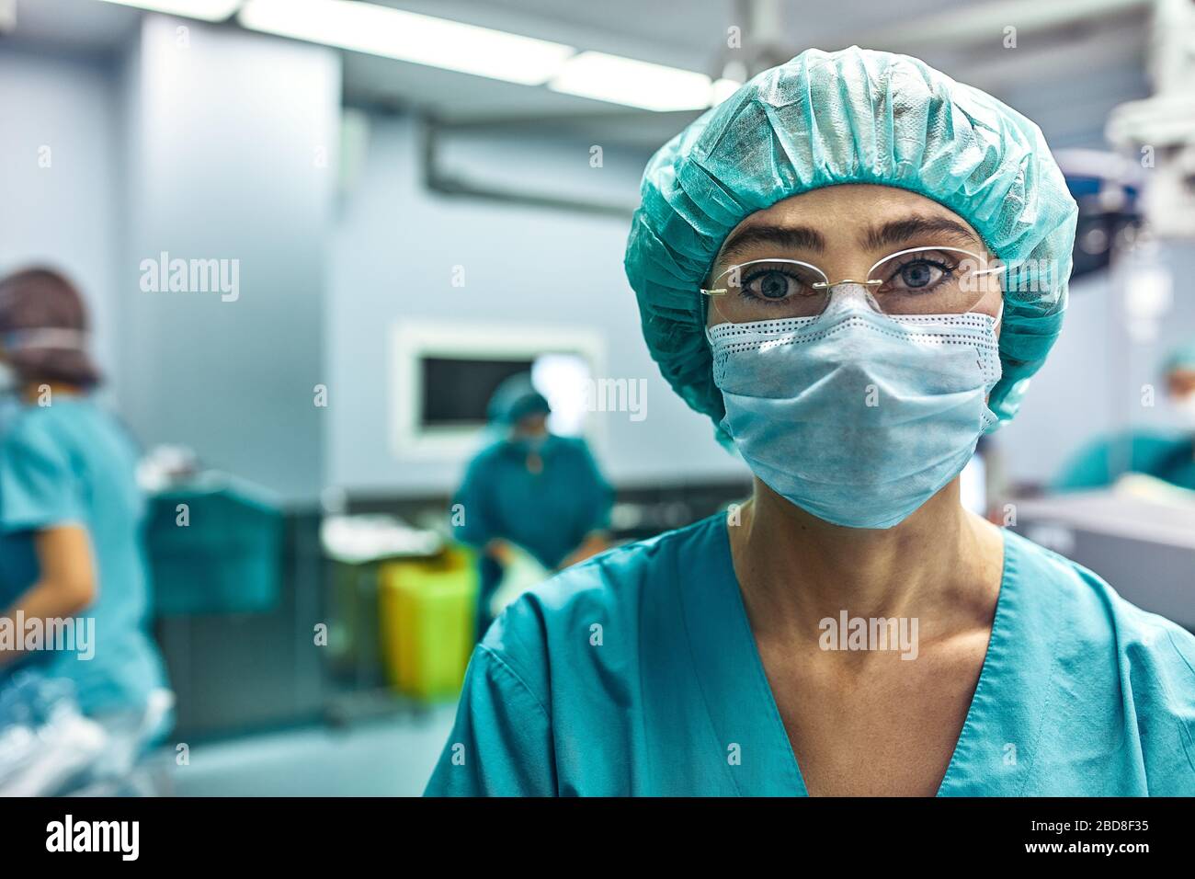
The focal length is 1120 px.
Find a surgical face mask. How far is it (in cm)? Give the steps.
Position in the image: (857, 403)
Edges: (725, 408), (986, 401)
Size in pixels = sqrt((986 - 725)^2 + (408 - 401)^2) = 261 px
Actual size: about 12.1 cm
Depth = focal length * actual size / size in pixels = 1120 * 12.1 / 261 = 51.9 cm
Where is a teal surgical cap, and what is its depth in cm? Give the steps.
Position in the image: (851, 147)
Edges: (636, 211), (1063, 183)
Size in pixels = sqrt((1063 - 636)^2 + (211 - 183)^2) = 428 px
Actual size: about 20.1 cm
Depth = focal length * actual size / size in pixels = 1120 * 20.1 / 428 = 52.6 cm
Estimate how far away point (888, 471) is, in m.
0.518
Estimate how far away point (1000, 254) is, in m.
0.529
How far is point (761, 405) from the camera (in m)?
0.525
